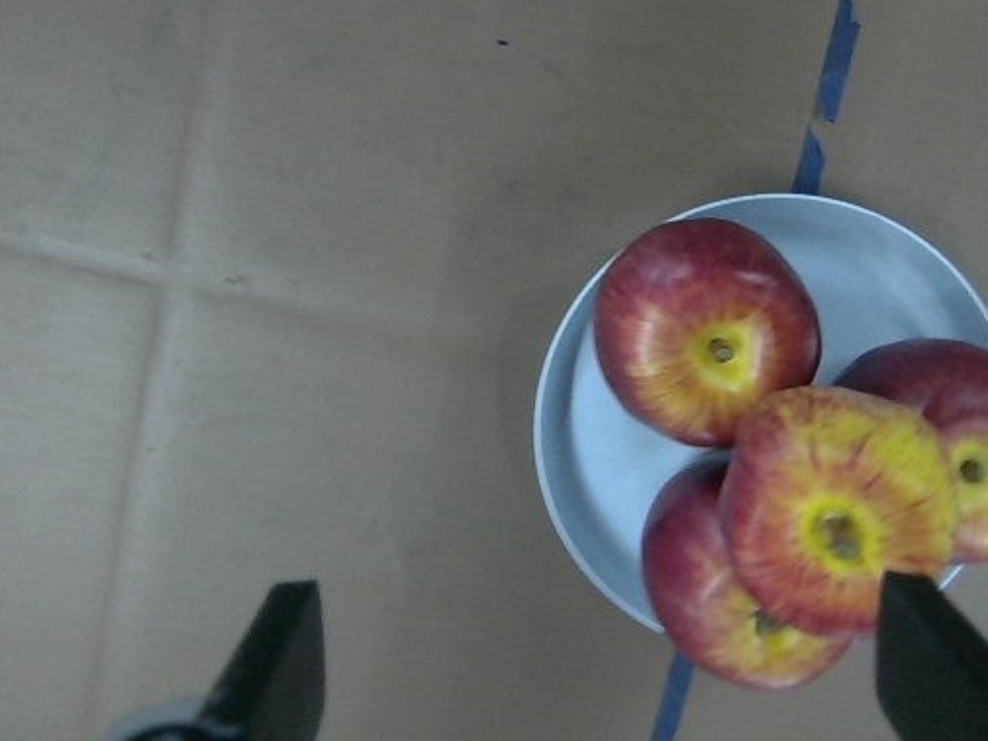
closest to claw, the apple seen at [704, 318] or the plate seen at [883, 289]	apple
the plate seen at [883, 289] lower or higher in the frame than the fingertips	higher
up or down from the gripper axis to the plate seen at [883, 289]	up
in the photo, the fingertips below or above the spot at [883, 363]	below
